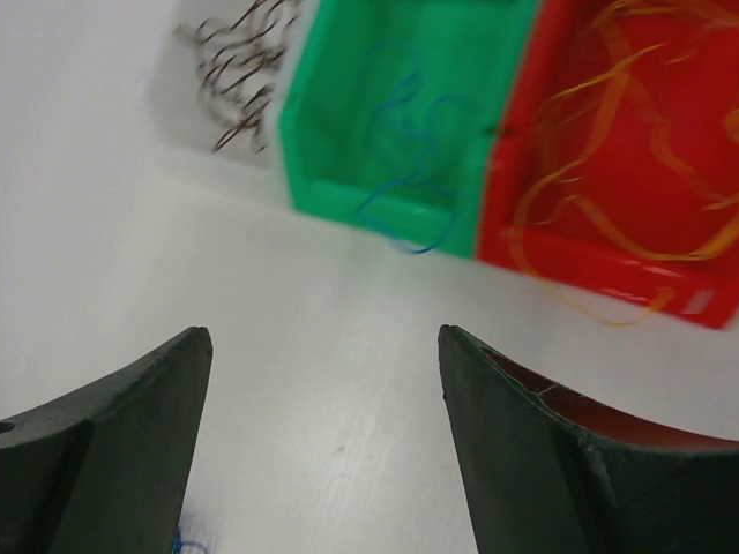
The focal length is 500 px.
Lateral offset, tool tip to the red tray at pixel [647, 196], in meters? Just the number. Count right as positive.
0.177
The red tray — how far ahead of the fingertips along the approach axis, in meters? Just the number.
0.125
